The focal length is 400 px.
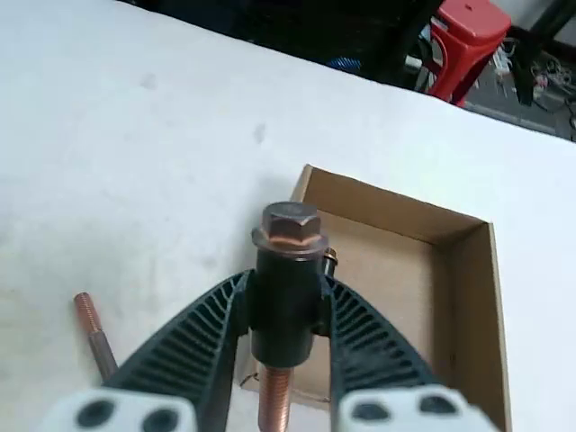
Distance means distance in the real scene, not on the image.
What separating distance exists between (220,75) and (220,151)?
0.097m

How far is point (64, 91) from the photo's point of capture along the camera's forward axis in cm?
34.3

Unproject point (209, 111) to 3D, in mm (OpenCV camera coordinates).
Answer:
(-79, -95, 367)

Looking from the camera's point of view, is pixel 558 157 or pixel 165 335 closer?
pixel 165 335

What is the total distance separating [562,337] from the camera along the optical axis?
32.8 cm

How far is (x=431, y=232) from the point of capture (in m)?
0.330

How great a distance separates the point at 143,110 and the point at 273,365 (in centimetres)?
29.1

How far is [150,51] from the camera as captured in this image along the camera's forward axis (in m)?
0.392

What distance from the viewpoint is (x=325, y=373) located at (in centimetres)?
26.7

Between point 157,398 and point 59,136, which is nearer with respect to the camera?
point 157,398

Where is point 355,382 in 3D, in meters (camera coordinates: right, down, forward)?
(0.012, 0.034, 0.083)

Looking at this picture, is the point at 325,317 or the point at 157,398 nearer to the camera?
the point at 157,398

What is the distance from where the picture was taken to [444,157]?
40.7 cm

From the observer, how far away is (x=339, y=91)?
423 millimetres

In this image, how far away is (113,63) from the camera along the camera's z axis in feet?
1.223

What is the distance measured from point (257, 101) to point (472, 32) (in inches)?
38.86

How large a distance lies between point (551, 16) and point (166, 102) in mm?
2007

